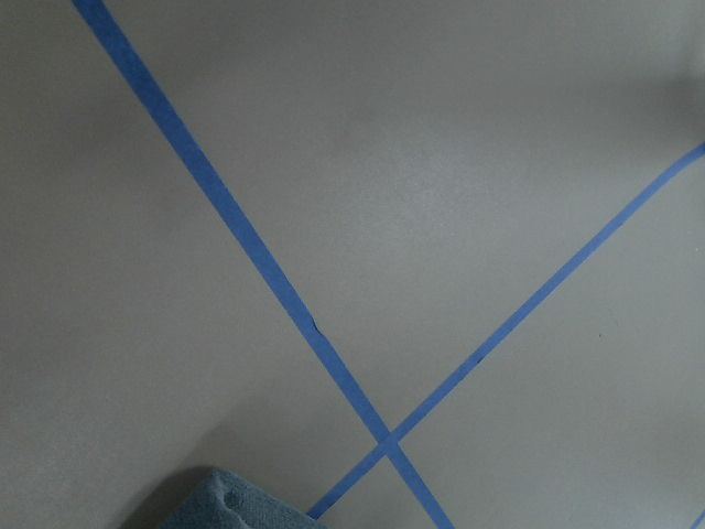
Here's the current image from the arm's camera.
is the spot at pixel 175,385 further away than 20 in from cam no
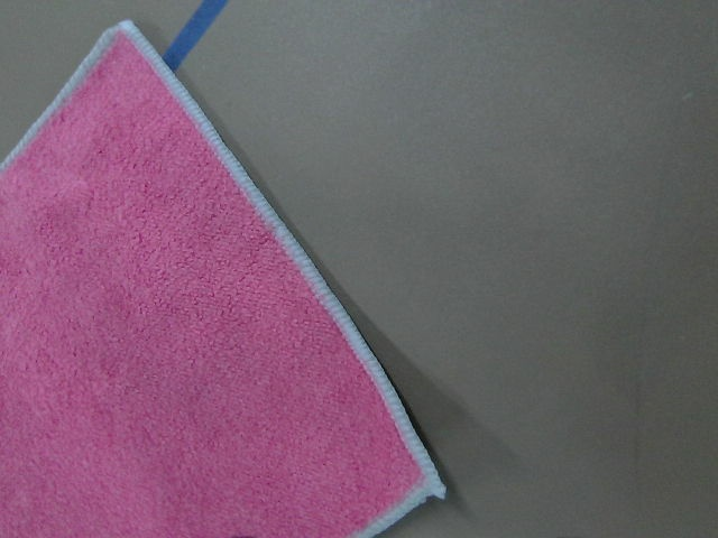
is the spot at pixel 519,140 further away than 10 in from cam no
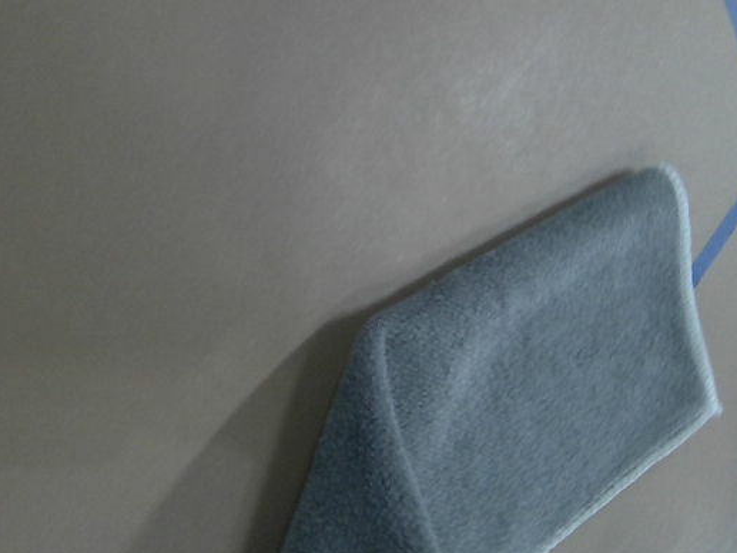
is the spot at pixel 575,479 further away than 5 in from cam yes
